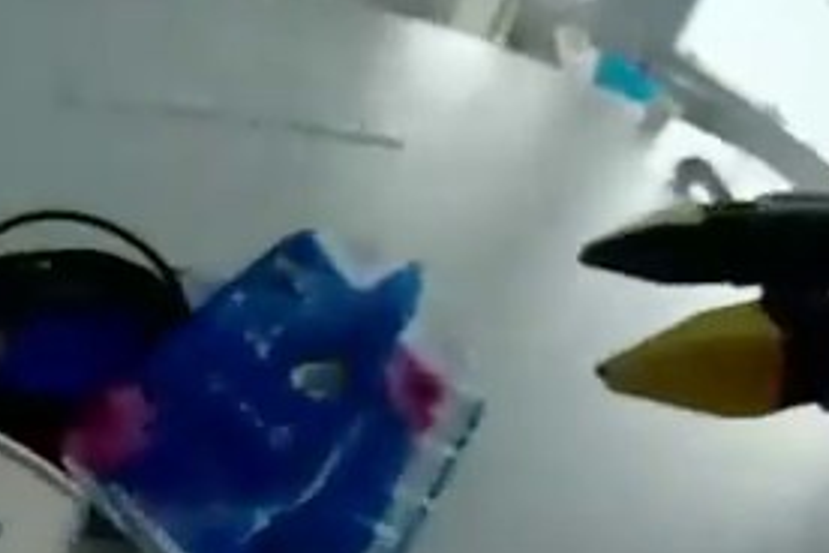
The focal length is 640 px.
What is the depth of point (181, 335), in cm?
20.7
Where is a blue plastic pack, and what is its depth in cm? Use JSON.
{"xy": [280, 452], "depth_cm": 19.1}
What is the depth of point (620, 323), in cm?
44.7
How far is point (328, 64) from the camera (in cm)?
65.6
